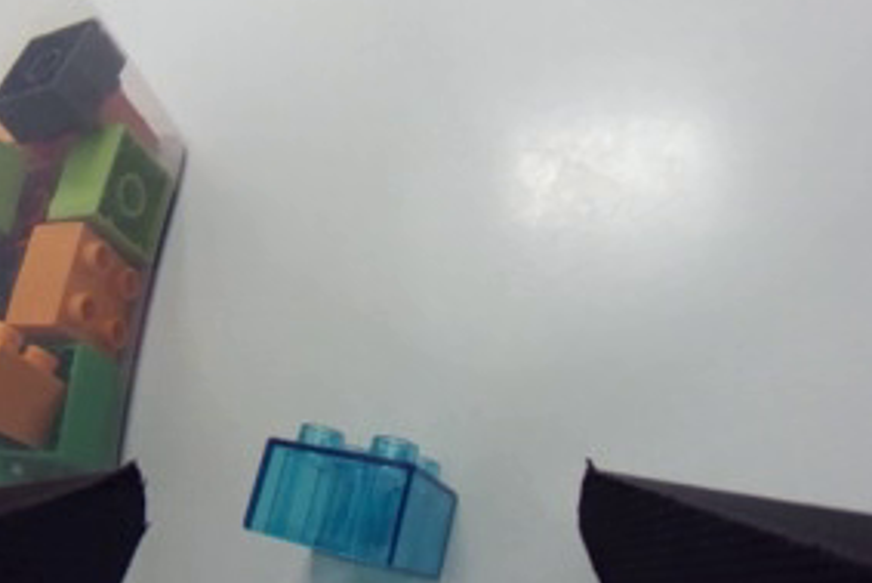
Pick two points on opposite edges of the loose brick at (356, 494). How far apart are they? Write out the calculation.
Real span ≈ 2.2 cm
Endpoints: (339, 559), (370, 446)
Apparent span = √((370 − 339)² + (559 − 446)²) = 117 px
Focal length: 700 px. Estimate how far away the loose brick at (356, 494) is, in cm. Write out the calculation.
Distance from the camera = focal length × real span / apparent span = 700 × 2.2 / 117 = 13.2 cm
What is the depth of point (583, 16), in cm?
18.8
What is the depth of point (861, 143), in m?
0.139
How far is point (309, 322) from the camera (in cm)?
18.0
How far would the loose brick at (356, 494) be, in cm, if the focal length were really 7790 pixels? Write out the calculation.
Distance from the camera = focal length × real span / apparent span = 7790 × 2.2 / 117 = 146.5 cm
